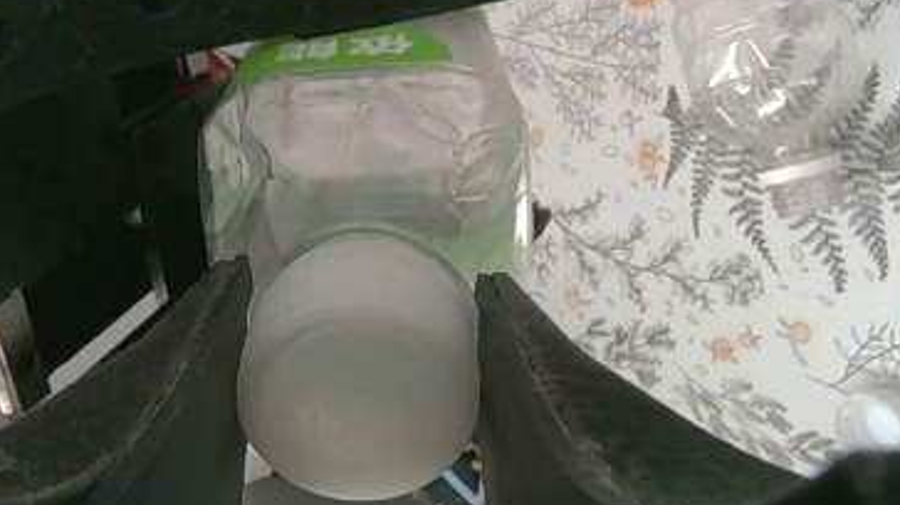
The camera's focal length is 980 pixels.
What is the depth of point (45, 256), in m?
0.19
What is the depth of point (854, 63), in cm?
38.0
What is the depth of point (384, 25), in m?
0.19
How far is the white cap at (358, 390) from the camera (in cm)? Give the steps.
Real size ≈ 3.5 cm
Edges: (358, 233), (358, 498)
Size in pixels = 498 - 233 = 265 px
Depth = focal length * real size / size in pixels = 980 * 3.5 / 265 = 12.9 cm
